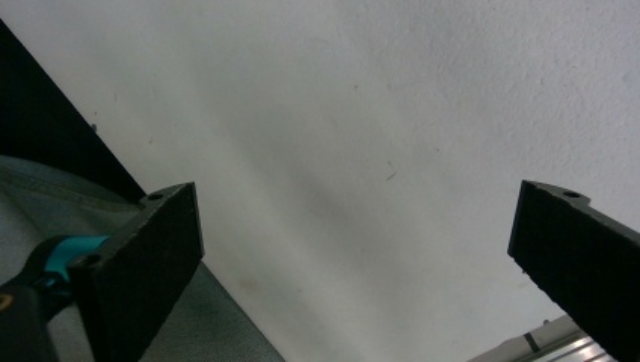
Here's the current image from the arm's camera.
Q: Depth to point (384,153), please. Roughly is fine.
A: 144 mm
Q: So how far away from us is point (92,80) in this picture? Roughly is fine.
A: 143 mm
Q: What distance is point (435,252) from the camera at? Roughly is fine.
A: 153 mm
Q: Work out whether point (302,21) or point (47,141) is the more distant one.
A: point (47,141)
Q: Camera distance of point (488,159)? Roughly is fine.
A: 143 mm
